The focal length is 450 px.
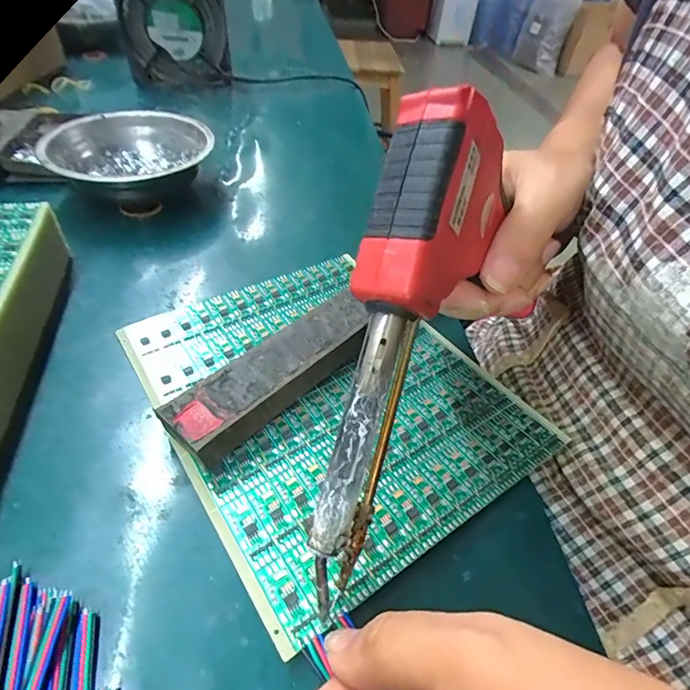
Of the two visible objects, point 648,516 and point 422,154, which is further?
point 648,516

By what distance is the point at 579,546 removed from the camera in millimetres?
225

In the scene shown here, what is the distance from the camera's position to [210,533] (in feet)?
0.616

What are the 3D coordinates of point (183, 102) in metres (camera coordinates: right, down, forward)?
(-0.197, -0.297, 0.553)

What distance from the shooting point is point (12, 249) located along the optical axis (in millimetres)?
250

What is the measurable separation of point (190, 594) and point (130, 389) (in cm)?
11.2

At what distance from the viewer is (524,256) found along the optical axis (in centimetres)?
18.9

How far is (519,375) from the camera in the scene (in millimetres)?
276

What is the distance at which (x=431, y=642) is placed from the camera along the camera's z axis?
0.118 meters

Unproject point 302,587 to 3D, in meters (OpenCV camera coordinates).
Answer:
(-0.016, 0.092, 0.172)

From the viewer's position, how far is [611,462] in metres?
0.216

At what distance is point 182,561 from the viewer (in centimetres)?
17.8

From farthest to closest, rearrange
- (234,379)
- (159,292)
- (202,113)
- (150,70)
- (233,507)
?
(150,70), (202,113), (159,292), (234,379), (233,507)

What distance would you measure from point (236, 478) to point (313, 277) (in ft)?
0.507

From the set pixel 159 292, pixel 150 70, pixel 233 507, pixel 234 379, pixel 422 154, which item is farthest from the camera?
pixel 150 70

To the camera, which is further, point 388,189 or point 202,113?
point 202,113

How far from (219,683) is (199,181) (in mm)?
353

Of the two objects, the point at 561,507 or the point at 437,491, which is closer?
the point at 437,491

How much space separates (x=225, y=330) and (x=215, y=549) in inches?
5.05

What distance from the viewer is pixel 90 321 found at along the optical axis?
0.268 m

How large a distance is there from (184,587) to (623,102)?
0.270 m

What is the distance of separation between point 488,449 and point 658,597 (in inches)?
3.84

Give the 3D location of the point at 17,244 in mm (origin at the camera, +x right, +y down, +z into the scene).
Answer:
(-184, -57, 255)
